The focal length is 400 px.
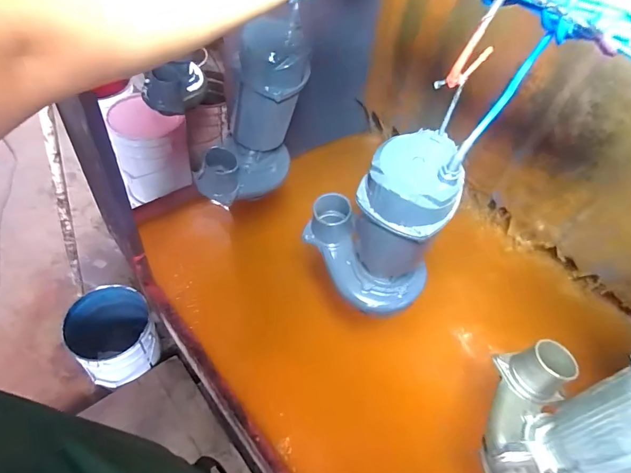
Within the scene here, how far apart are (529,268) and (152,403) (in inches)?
59.90

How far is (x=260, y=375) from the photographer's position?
1.254 m

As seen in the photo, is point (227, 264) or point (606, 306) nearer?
point (227, 264)

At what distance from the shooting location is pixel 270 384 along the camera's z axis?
1.244 meters

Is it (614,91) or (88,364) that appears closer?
(614,91)

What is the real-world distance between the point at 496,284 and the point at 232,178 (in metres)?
1.177

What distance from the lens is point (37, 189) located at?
206.0cm

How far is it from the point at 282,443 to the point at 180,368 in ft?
1.883

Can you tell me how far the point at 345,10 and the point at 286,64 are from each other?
806 millimetres

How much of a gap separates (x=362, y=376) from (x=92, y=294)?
1.011m

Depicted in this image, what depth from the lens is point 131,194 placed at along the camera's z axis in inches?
64.18

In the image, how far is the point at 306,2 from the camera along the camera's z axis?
133.3cm

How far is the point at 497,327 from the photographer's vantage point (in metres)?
1.437

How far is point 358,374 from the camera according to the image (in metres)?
1.235

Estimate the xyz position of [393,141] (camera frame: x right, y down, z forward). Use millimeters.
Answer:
(105, -128, 552)

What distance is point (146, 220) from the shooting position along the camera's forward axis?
56.23 inches

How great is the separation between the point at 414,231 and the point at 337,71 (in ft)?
3.922

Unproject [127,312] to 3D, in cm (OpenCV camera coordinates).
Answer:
(-70.2, 28.4, 143.8)

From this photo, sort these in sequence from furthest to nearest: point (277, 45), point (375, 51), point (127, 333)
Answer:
point (375, 51) → point (127, 333) → point (277, 45)

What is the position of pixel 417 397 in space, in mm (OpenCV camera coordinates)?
(300, 477, 1173)

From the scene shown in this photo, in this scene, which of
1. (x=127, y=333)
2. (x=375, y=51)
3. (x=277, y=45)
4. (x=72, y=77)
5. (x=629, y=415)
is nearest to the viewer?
(x=72, y=77)

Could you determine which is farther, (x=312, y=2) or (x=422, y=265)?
(x=312, y=2)

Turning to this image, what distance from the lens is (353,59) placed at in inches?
59.98
